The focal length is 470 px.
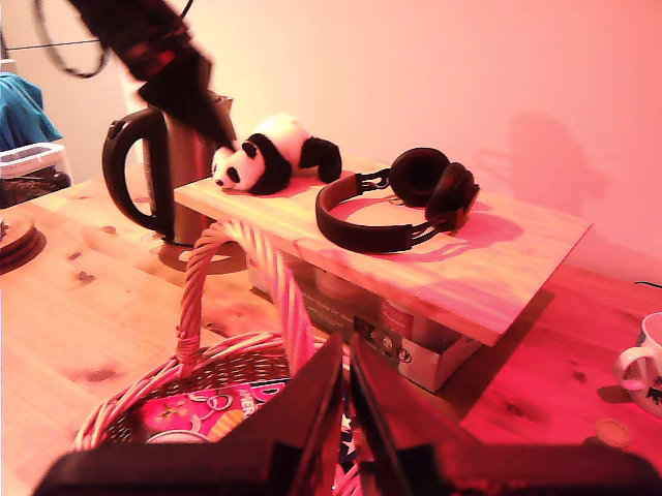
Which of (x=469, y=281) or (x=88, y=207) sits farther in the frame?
(x=88, y=207)

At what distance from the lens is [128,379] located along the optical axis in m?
0.528

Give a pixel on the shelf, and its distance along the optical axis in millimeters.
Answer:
(497, 269), 476 millimeters

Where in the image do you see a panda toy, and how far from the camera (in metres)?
(271,154), 0.643 metres

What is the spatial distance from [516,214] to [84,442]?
51.0 cm

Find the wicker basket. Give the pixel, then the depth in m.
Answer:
[222, 362], 0.391 m

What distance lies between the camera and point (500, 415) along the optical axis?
19.34 inches

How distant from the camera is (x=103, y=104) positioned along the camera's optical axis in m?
1.627

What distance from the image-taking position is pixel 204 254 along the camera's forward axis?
310 mm

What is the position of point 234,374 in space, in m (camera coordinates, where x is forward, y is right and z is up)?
(0.395, -0.086, -0.106)

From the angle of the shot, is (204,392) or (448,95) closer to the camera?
(204,392)

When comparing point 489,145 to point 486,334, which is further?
point 489,145

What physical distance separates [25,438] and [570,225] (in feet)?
2.060

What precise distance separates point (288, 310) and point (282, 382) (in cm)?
17.9

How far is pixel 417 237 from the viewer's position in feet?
1.659

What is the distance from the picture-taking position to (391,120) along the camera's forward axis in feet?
2.750

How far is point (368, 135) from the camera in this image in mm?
873

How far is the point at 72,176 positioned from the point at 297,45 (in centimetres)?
70.8

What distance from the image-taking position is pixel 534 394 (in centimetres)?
52.0

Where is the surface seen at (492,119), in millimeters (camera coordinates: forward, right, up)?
(749, 247, 205)
